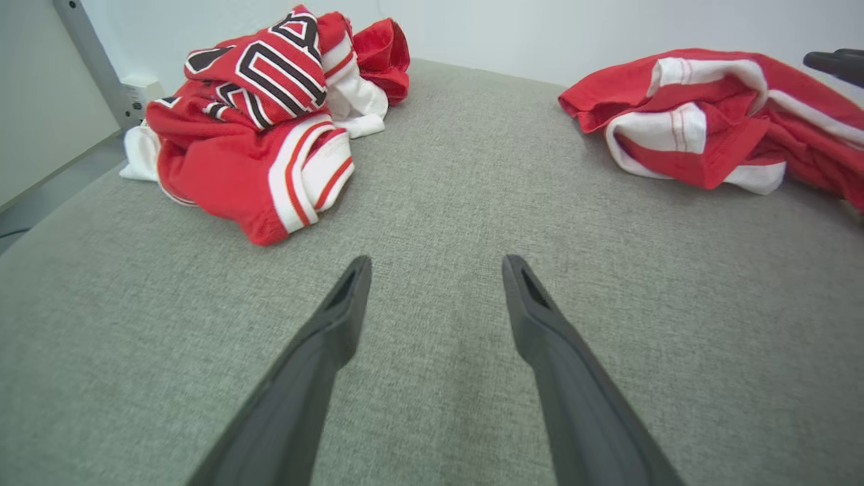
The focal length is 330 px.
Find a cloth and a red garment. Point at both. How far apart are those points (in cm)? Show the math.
Cloth: pixel (715, 117), depth ≈ 17.9 cm
Red garment: pixel (379, 42), depth ≈ 25.2 cm
Difference across the image ≈ 22.3 cm
Depth difference = 25.2 − 17.9 = 7.3 cm
Straight-line distance = √(difference across the image² + depth difference²) = √(22.3² + 7.3²) = 23.5 cm
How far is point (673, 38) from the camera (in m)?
0.454
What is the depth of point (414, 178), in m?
0.207
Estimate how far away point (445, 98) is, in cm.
29.2
